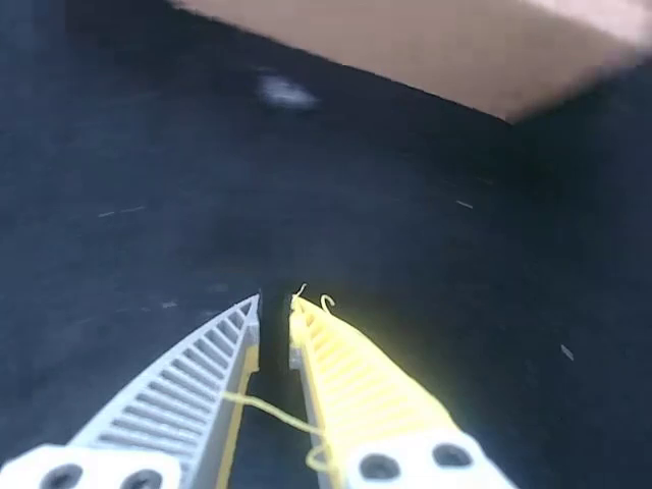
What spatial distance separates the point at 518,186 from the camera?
147 mm

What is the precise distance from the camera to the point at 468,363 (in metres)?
0.141

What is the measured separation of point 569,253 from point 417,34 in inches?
3.23

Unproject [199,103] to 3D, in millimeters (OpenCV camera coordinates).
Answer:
(-35, -41, 142)

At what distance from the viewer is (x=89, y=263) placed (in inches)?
5.31

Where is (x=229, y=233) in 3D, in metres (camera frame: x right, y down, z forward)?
(-0.025, -0.001, 0.139)

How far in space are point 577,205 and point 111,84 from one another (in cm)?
14.8

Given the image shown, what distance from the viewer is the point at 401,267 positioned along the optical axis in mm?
143

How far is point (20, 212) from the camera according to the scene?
13.5 cm

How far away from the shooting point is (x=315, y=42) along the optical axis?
0.464 ft

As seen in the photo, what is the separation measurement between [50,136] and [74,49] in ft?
0.090

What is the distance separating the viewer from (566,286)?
145 mm

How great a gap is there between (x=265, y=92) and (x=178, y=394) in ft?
0.306

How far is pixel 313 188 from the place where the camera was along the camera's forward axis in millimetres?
143

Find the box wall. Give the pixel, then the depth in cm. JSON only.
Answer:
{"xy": [428, 46], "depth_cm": 12.8}
